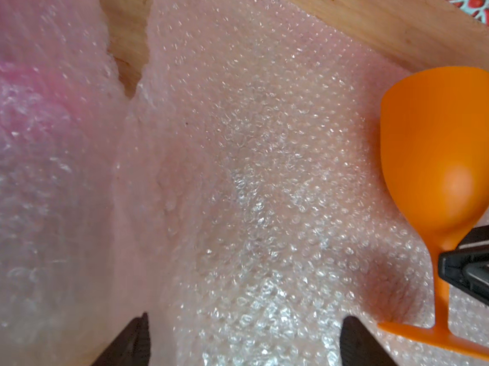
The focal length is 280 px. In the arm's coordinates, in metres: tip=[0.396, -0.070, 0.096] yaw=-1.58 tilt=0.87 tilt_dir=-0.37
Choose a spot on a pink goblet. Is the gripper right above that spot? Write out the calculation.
Pink goblet: at (3, 86)
Going straight down, the gripper lands at: (193, 307)
Error right in the image ~ -0.087 m
Error up in the image ~ 0.075 m
Image right, in the arm's axes = (cos(yaw), sin(yaw)) = (cos(-1.58), sin(-1.58)) = (-0.009, -1.000)
Image up, in the arm's axes = (-sin(yaw), cos(yaw)) = (1.000, -0.009)
Move = error right * image right + error up * image up = -0.087 * (-0.009, -1.000) + 0.075 * (1.000, -0.009) = (0.076, 0.086) m
Goal = tip + move = (0.396, -0.070) + (0.076, 0.086) = (0.472, 0.016) m
Distance to move = sqrt(0.076**2 + 0.086**2) = 0.115 m
Lined up (within 0.02 m)? 0.115 >= 0.02, so no
